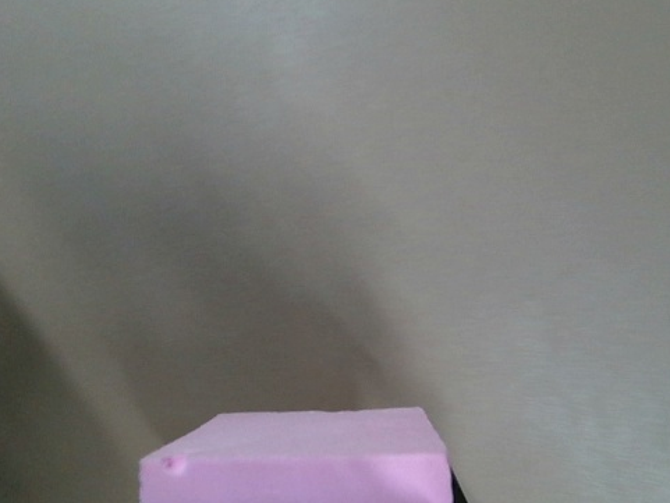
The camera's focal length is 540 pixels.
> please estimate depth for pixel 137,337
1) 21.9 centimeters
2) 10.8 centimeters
1
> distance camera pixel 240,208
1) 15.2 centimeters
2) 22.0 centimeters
2
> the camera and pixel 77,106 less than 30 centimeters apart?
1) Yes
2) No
1
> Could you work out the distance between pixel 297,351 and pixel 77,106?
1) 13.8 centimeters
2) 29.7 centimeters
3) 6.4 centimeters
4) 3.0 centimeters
1
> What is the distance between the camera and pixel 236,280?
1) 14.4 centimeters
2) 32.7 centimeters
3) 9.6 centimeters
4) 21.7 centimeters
4
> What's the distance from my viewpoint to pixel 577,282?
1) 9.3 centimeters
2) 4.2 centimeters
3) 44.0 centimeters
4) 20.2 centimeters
4
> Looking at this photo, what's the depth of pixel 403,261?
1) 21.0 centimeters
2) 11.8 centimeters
1
